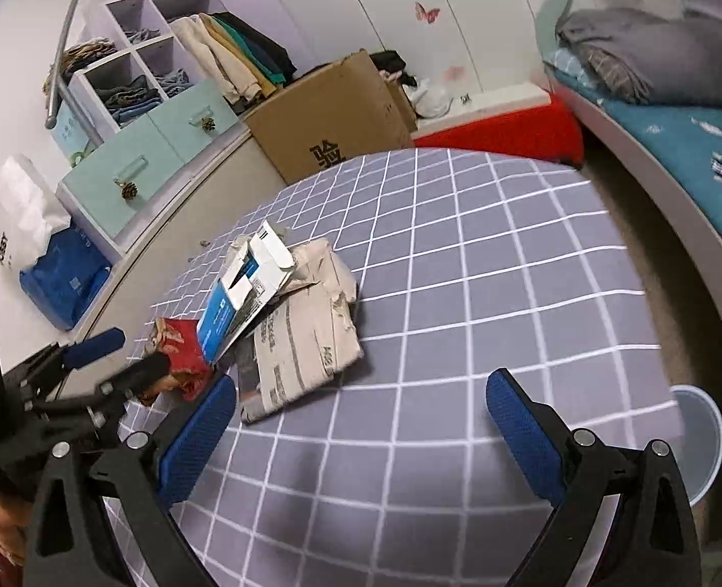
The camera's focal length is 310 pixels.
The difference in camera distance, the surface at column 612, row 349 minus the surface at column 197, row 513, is -4 cm.
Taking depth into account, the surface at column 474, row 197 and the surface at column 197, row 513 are 32 cm apart.
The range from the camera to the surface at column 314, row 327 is 19 cm.
